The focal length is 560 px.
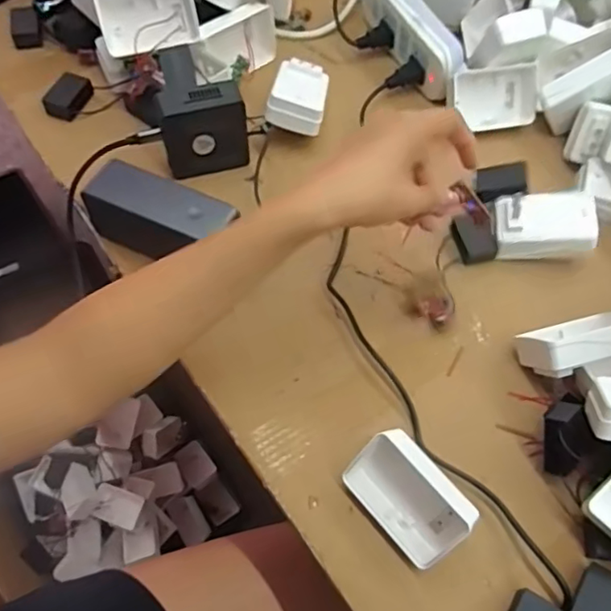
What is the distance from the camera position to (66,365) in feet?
1.173

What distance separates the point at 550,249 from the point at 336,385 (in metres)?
0.234

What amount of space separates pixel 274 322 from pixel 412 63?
342mm

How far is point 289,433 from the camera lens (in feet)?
1.415

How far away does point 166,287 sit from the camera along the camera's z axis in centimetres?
37.9

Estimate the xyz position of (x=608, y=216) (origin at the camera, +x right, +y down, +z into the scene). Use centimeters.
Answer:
(28.8, -7.9, 55.0)

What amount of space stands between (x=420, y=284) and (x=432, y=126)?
12.2 centimetres

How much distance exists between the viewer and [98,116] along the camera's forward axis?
62.1cm

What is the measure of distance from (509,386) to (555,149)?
0.969ft

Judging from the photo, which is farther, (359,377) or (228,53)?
(228,53)

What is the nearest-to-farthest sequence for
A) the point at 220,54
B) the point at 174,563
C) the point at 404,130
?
1. the point at 404,130
2. the point at 174,563
3. the point at 220,54

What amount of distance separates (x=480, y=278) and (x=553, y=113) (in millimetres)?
207

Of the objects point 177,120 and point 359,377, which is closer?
point 359,377

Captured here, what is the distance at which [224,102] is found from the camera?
53.0cm

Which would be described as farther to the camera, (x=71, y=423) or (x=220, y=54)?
(x=220, y=54)

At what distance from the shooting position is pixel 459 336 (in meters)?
0.482

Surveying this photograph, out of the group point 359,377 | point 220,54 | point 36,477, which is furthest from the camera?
point 36,477

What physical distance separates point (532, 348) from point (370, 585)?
0.734 feet

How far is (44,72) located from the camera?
64.5 cm

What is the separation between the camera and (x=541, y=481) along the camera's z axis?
1.352ft

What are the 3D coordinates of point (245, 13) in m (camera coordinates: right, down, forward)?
(-0.059, -0.286, 0.629)

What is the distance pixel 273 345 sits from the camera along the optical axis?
18.41 inches

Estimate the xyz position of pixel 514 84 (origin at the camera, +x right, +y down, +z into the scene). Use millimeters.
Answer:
(216, -218, 620)
